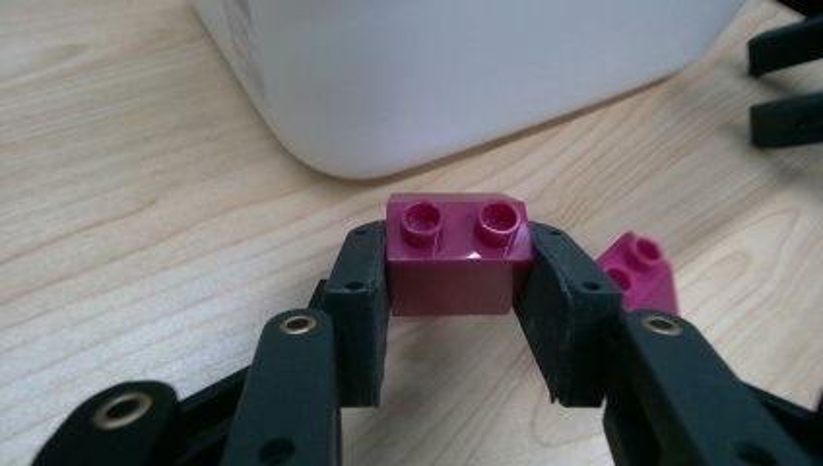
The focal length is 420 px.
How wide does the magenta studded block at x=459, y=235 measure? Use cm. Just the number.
3.1
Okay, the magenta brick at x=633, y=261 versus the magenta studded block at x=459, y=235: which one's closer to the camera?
magenta studded block
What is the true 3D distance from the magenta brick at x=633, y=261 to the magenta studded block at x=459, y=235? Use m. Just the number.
0.060
